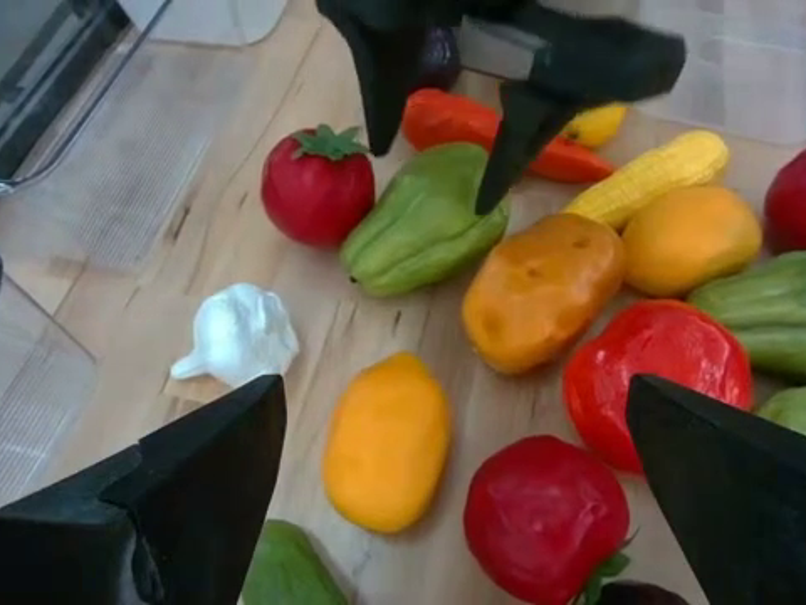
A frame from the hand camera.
<question>If a line-scan sensor read this frame column by column starting from the left edge, which would it capture first, the red tomato at 544,505 or the red fruit at 318,187?</question>
<answer>The red fruit</answer>
<question>If one person said the red tomato at 544,505 is left of the white garlic and another said the white garlic is left of the red tomato at 544,505, which claim would be wrong, the first claim or the second claim?</question>
<answer>The first claim</answer>
<question>Suppose the image is rotated so its right edge becomes the top edge. Would the red pepper at 447,118 be above or below the white garlic?</question>
<answer>Above</answer>
<question>Sweeping across the image from its right edge, which of the red fruit at 318,187 or the red pepper at 447,118 would the gripper draw level with first?</question>
<answer>The red pepper</answer>
<question>In a depth image where larger numbers mean farther from the camera, which would have the larger value, the red tomato at 544,505 or the red pepper at 447,118?</question>
<answer>The red pepper</answer>
<question>To drag a selection box from the center of the white garlic to the center of the red pepper at 447,118 in top-origin pixel coordinates, would the y displacement be negative or positive?</question>
<answer>Negative</answer>
